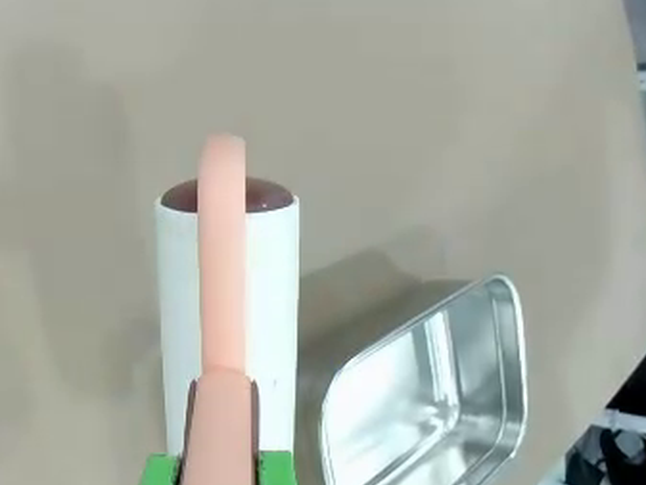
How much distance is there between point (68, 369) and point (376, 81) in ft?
0.820

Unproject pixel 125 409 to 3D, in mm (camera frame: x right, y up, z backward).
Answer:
(-85, -73, -289)

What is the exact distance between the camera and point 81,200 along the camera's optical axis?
0.276m

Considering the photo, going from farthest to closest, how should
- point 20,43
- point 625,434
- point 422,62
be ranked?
point 625,434
point 422,62
point 20,43

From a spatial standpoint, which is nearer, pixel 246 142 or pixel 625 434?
pixel 246 142

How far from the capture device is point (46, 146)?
0.868 feet

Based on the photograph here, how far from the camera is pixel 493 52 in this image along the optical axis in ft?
1.706

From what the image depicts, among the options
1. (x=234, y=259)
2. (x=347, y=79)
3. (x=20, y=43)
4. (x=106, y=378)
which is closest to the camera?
(x=234, y=259)

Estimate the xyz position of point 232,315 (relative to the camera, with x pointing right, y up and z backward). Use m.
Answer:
(-0.022, -0.018, -0.170)

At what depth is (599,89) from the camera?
680 millimetres

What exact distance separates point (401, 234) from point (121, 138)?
0.646ft

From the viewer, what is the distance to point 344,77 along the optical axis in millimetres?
394

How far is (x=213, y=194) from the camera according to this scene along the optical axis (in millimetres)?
170

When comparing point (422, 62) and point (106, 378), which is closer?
point (106, 378)

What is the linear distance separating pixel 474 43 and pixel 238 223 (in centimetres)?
38.3

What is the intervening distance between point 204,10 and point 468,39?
0.240m

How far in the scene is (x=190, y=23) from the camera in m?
0.317

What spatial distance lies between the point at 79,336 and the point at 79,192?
0.060 meters

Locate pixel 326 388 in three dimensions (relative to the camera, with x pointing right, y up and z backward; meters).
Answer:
(0.002, -0.065, -0.306)

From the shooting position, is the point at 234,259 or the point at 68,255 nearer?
the point at 234,259

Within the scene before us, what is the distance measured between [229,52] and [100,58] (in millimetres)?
72

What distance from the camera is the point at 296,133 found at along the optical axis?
1.198ft

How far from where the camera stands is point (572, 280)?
0.616 meters
